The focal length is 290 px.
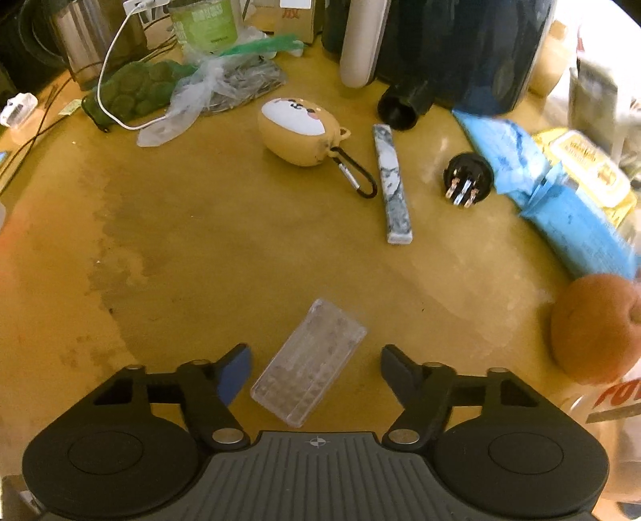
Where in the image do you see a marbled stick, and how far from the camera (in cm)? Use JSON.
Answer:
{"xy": [393, 184], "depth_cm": 20.3}

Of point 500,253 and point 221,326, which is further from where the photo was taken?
point 500,253

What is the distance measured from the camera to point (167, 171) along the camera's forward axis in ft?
0.74

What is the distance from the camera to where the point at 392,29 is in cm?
20.7

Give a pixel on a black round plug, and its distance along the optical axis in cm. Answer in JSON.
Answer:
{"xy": [466, 177], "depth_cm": 19.4}

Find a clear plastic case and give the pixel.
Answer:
(309,366)

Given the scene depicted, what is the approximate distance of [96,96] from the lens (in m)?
0.24

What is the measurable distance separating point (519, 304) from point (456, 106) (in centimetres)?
21.0

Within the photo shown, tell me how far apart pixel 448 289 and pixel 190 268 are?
0.555 feet

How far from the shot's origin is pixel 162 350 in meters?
0.17

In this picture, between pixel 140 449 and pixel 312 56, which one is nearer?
pixel 140 449

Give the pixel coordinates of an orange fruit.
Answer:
(593, 325)

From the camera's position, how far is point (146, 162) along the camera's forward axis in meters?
0.23

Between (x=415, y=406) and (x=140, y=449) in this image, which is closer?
(x=140, y=449)

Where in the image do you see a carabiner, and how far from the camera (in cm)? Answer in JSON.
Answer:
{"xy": [348, 175], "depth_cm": 20.5}

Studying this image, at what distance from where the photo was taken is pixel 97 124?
0.846ft

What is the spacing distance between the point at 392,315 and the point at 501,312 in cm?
7.9

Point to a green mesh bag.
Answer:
[136, 88]

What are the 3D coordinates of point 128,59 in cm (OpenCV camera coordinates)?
(-32.4, -37.9, 33.4)

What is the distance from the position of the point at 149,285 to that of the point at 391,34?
12.04 inches

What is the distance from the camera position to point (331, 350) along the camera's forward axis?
163mm

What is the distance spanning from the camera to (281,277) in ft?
0.60

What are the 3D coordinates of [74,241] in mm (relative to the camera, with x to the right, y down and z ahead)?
(-213, -33, 199)
